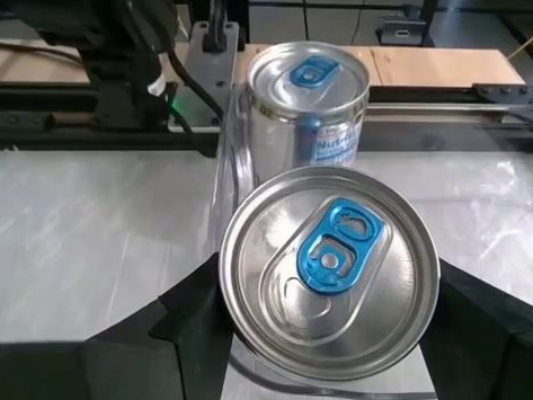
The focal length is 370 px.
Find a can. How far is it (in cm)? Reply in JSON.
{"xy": [330, 264], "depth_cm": 9.0}
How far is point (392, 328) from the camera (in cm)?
8.5
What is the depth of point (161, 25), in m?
0.258
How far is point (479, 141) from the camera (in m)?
0.333
